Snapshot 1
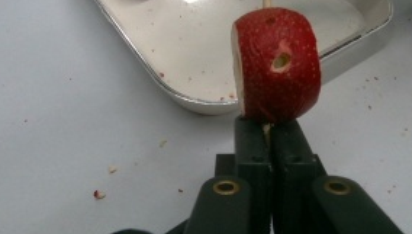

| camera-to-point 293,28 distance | 8 centimetres |
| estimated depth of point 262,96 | 8 centimetres |
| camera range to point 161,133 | 14 centimetres |
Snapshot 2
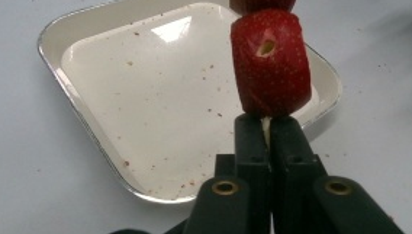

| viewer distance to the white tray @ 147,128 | 18 centimetres |
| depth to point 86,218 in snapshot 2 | 15 centimetres |
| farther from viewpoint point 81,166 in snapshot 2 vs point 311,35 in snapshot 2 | point 311,35 in snapshot 2 |
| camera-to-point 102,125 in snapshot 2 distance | 18 centimetres |
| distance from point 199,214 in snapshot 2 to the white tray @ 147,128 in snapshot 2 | 12 centimetres |
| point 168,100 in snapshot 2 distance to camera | 19 centimetres |
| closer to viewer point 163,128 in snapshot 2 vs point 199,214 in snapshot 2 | point 199,214 in snapshot 2 |
